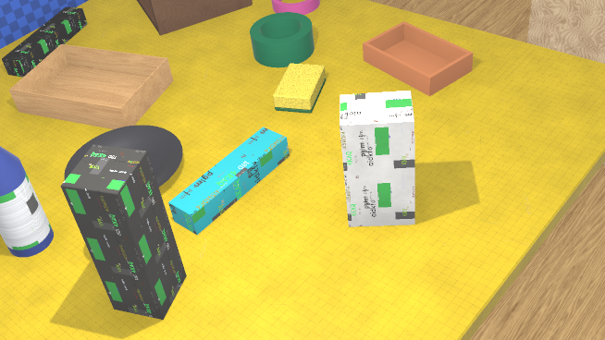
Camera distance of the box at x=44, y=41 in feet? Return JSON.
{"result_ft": 4}

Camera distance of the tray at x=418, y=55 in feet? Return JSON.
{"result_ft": 4}

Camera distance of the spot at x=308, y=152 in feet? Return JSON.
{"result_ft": 4}

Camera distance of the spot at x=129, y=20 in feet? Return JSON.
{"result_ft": 5}

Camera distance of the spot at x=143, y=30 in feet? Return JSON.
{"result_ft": 5}

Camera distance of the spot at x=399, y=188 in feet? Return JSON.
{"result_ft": 3}

